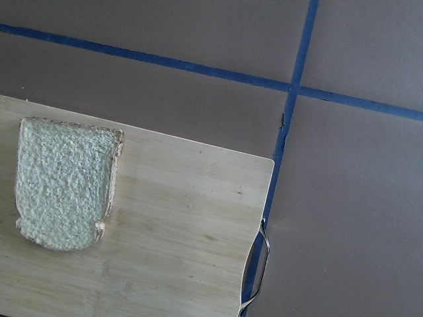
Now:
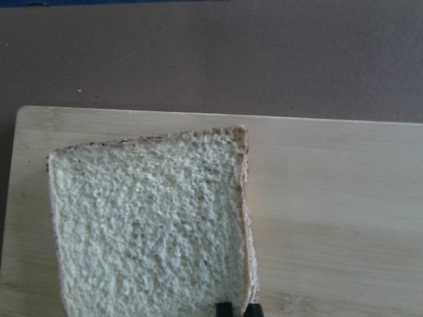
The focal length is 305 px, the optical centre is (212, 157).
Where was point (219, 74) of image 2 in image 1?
[101, 94]
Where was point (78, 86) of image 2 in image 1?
[22, 84]
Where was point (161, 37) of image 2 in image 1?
[73, 67]
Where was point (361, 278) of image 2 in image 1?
[146, 204]
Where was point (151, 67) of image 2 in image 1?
[65, 82]
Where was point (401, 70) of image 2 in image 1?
[189, 111]
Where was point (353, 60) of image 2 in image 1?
[168, 101]
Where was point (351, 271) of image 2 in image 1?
[142, 201]
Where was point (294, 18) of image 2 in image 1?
[144, 72]
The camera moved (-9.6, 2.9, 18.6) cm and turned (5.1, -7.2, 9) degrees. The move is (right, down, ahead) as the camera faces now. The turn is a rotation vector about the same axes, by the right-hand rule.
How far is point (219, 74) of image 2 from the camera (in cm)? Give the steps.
In image 1: (101, 94)
Lens distortion: small
Without the rotation = (101, 94) rotated by (-5.1, 7.2, -9) degrees = (138, 138)
Shift in x = 138 − 219 = -81 px
Pixels from centre = 138 − 212 = -74 px
Depth = (focal length × move right − pixels from centre × move ahead) / shift = (305 × (-9.6) − (-74) × 18.6) / (-81) = (-2928 − (-1376.4)) / (-81) = -1551.6 / (-81) = 19.2 cm
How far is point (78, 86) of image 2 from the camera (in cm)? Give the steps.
In image 1: (22, 84)
Lens distortion: small
Without the rotation = (22, 84) rotated by (-5.1, 7.2, -9) degrees = (67, 141)
Shift in y = 141 − 86 = 55 px
Pixels from centre = 141 − 157 = -16 px
Depth = (focal length × move down − pixels from centre × move ahead) / shift = (305 × 2.9 − (-16) × 18.6) / 55 = (884.5 − (-297.6)) / 55 = 1182.1 / 55 = 21.5 cm
